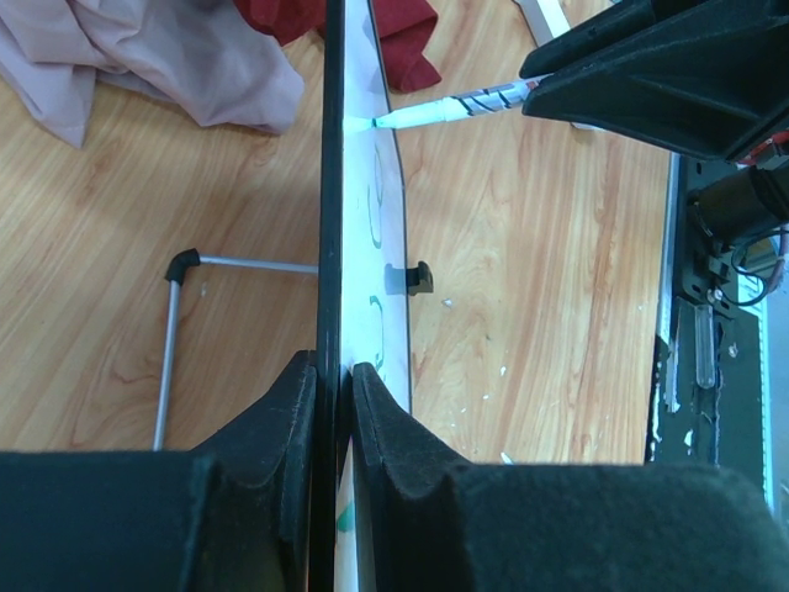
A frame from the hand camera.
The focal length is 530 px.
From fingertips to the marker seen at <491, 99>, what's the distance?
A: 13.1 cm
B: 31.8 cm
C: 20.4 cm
A
